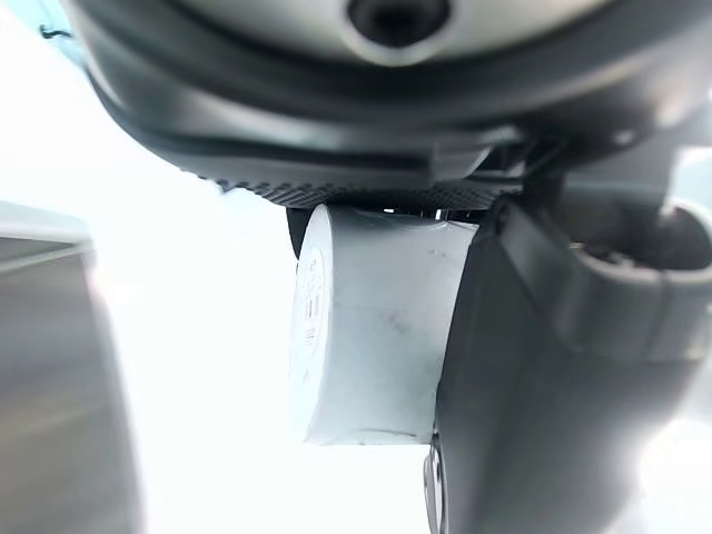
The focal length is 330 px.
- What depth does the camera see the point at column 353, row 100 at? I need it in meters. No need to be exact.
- 0.04 meters
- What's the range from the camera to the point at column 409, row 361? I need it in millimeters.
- 73 millimeters
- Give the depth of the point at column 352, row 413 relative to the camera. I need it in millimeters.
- 73 millimeters
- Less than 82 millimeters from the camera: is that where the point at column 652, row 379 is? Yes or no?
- Yes
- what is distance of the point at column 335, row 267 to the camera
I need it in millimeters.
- 74 millimeters
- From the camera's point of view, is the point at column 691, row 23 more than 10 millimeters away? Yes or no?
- Yes
